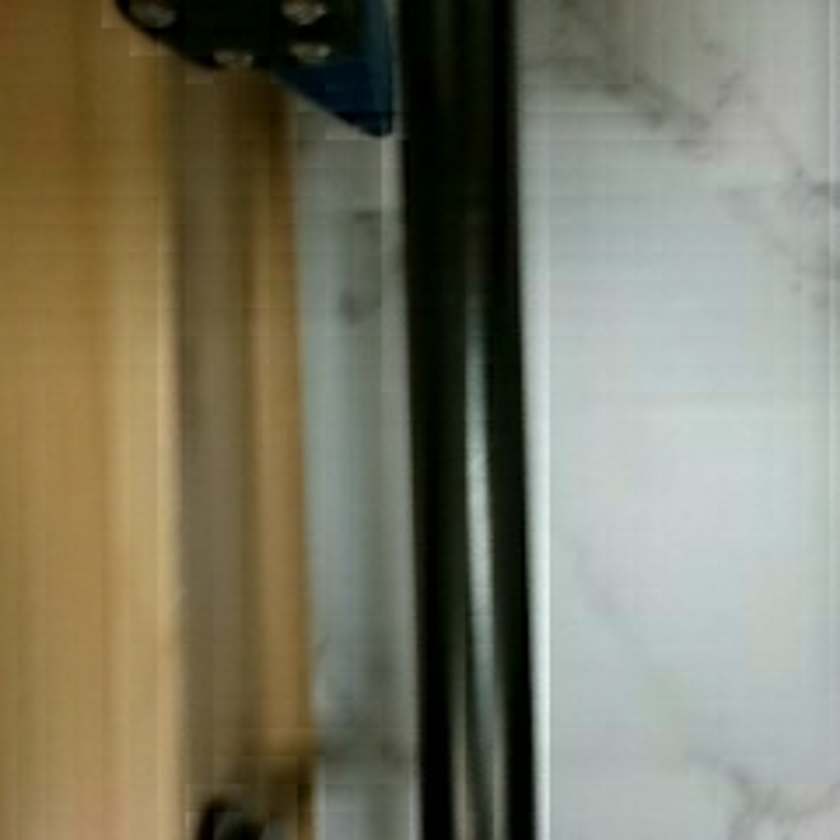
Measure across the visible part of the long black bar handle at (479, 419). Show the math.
Real size ≈ 1.9 cm
Edges: (414, 421), (522, 418)
Apparent size = √((522 − 414)² + (421 − 418)²) = 108 px
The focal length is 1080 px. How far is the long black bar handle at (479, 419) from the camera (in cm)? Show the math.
Depth = focal length × real size ÷ apparent size = 1080 × 1.9 ÷ 108 = 19.0 cm
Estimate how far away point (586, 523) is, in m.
0.27
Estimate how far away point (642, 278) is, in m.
0.27
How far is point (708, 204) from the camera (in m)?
0.27
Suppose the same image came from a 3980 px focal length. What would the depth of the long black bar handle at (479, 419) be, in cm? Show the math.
Depth = focal length × real size ÷ apparent size = 3980 × 1.9 ÷ 108 = 70.0 cm
